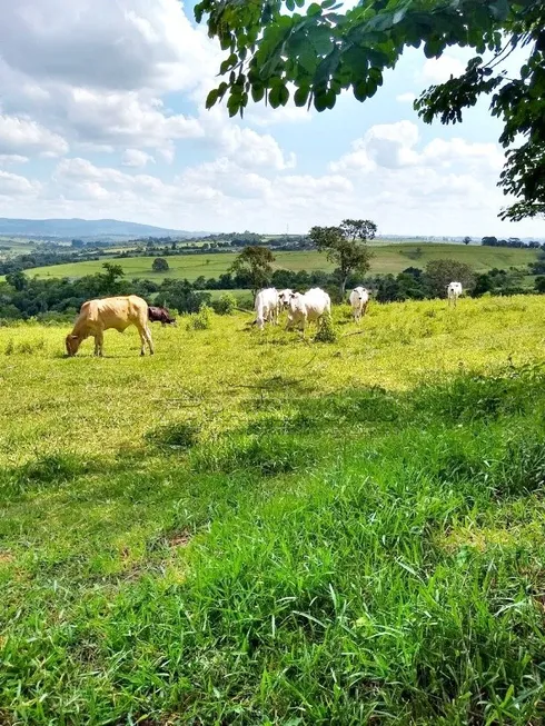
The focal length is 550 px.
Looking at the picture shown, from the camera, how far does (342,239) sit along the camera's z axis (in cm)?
5059

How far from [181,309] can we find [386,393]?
30525 mm

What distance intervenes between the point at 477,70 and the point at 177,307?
36.3 meters

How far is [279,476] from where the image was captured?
204 inches

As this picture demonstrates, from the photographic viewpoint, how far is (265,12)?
2.19 metres

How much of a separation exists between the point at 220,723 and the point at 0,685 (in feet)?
3.35

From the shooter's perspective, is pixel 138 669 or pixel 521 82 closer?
pixel 138 669

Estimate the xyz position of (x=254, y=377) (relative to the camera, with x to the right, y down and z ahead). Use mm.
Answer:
(-379, 298, 11336)

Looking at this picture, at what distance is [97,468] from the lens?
20.5 feet

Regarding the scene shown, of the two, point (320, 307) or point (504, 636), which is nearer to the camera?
point (504, 636)

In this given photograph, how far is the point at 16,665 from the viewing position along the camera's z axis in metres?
2.48

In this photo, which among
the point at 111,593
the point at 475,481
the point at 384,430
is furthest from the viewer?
the point at 384,430

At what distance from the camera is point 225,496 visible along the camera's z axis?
459cm

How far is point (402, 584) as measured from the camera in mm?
2566

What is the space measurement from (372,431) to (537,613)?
13.7ft

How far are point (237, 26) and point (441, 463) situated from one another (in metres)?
3.14

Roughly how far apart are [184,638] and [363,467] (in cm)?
212

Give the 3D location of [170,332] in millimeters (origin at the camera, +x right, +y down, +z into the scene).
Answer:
(-3924, -1158, 21172)

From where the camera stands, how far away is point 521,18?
256cm

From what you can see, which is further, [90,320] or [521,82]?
[90,320]

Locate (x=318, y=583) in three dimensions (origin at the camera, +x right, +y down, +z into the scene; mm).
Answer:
(226, 1078, 2688)

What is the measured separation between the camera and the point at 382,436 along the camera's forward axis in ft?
19.7

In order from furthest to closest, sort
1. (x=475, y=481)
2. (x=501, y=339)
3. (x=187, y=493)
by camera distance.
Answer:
(x=501, y=339), (x=187, y=493), (x=475, y=481)
